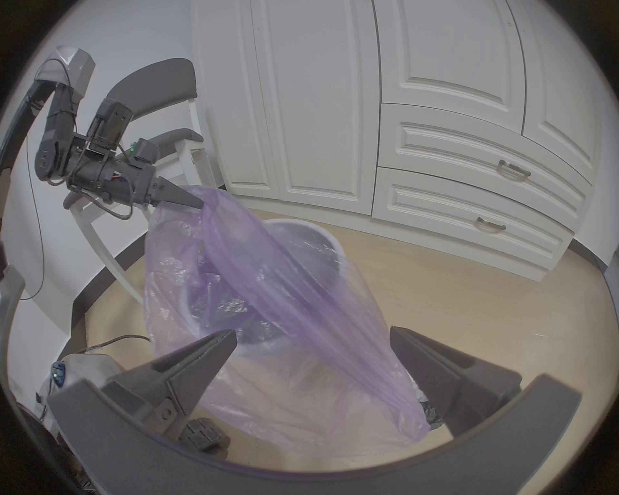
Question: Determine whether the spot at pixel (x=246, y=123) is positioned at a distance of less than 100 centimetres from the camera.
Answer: yes

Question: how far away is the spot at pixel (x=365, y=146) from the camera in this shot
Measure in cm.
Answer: 44 centimetres

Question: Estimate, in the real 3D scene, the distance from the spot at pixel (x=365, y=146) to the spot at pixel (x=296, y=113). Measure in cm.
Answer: 25 centimetres

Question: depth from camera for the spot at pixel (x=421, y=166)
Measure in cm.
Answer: 39 centimetres

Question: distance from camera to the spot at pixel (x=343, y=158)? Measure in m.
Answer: 0.49 metres

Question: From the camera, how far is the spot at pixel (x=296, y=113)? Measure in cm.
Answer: 46 centimetres

